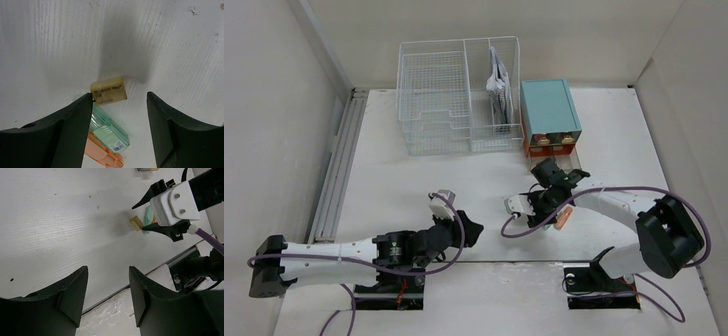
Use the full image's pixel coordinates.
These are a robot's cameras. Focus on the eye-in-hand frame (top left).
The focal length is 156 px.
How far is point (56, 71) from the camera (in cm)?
14.9
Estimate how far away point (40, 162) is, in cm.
6.3
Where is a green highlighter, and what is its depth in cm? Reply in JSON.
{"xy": [109, 131], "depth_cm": 17.4}
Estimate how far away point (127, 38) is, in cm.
14.2
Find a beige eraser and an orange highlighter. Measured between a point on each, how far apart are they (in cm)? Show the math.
Beige eraser: at (109, 90), depth ≈ 15.0 cm
Orange highlighter: at (102, 153), depth ≈ 18.7 cm
Gap in the image plane ≈ 8.1 cm
Depth gap = 18.7 - 15.0 = 3.7 cm
Total distance = √(gap in the image plane² + depth gap²) = √(8.1² + 3.7²) = 8.9 cm
